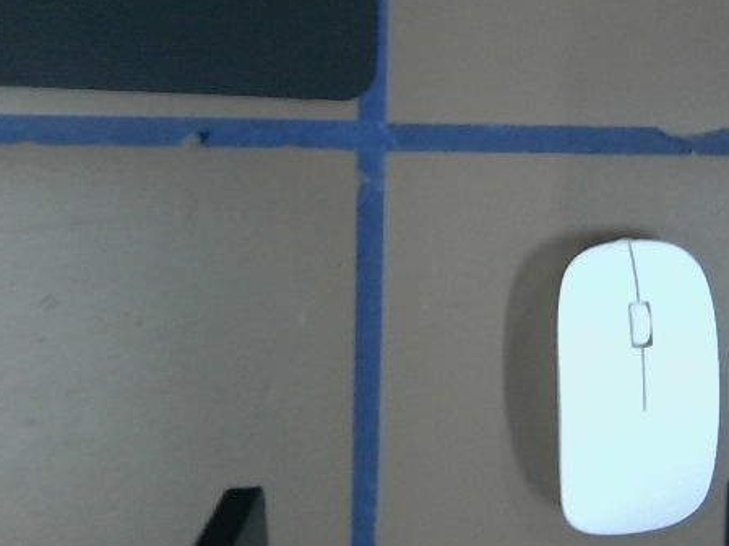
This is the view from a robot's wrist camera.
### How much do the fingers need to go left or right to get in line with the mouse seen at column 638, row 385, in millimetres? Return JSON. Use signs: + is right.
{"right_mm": 59}

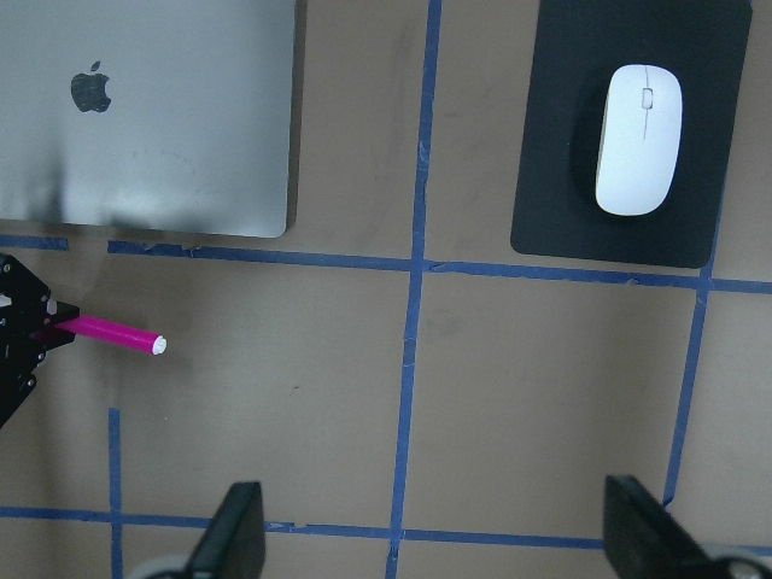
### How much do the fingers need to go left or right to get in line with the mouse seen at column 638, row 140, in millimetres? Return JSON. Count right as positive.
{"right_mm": 175}

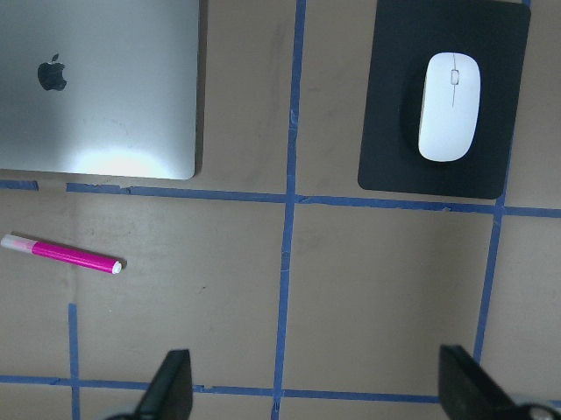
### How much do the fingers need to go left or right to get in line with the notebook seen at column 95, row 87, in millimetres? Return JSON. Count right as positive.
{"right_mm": -210}

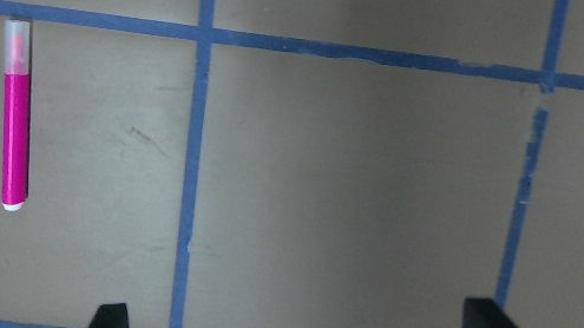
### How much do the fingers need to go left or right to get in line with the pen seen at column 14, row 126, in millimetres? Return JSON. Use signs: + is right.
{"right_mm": -178}

